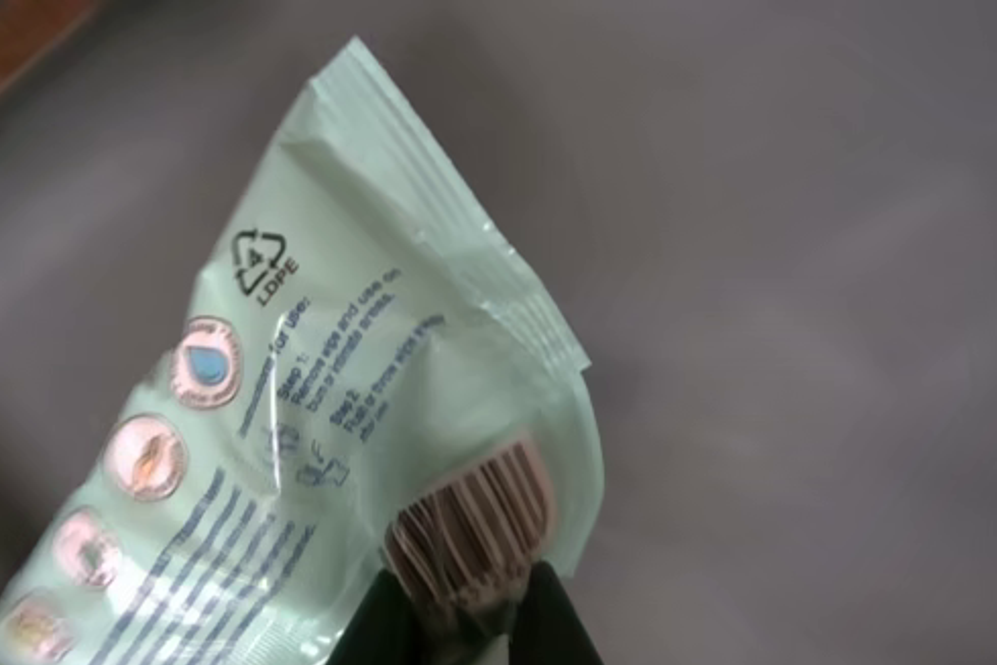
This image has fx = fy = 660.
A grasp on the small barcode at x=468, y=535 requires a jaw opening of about 0.6 in.
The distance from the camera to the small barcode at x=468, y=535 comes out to 3.5 in.
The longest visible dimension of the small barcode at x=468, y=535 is 0.9 in.
